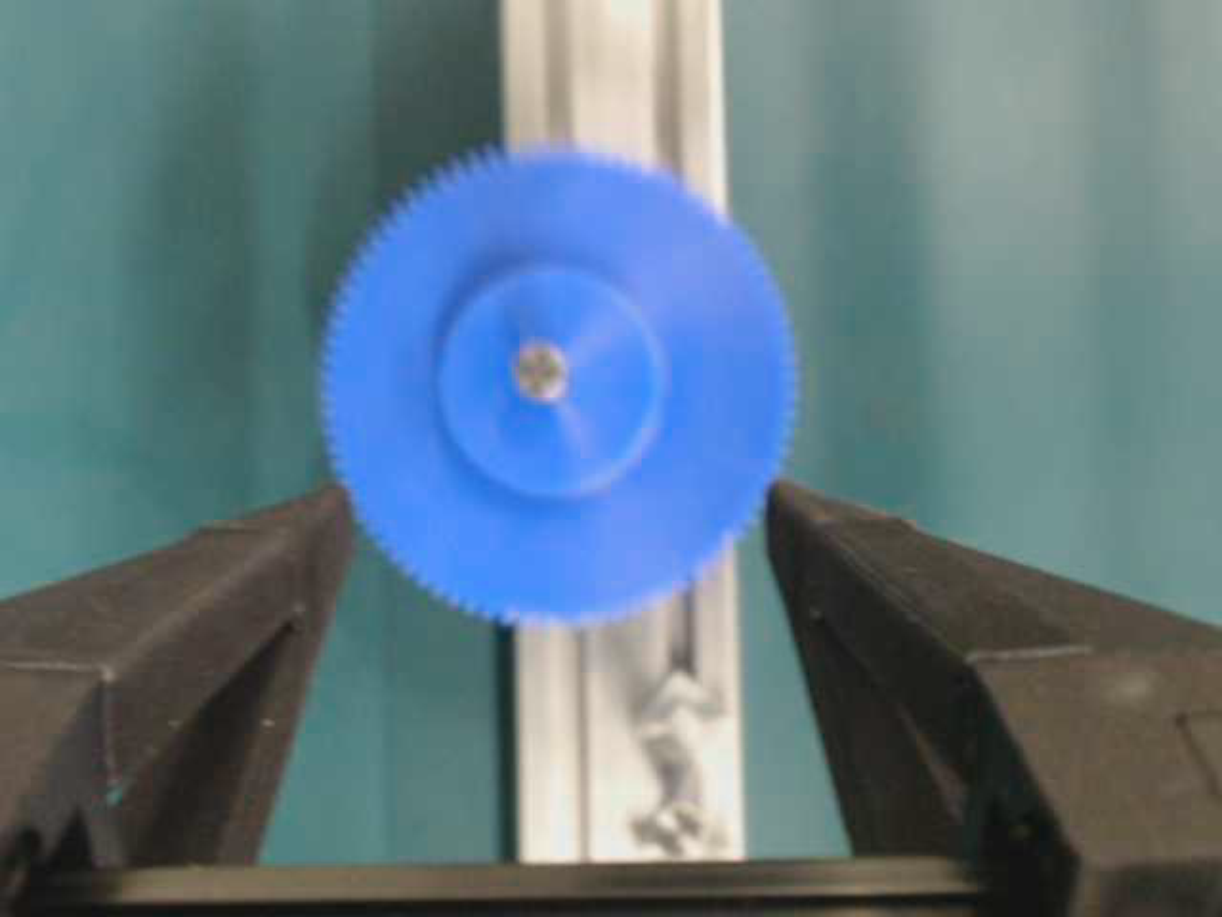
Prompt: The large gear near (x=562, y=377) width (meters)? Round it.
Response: The estimated width of the large gear near (x=562, y=377) is 0.12 meters.

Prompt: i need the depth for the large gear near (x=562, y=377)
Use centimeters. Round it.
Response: The large gear near (x=562, y=377) is at a depth of 29 centimeters.

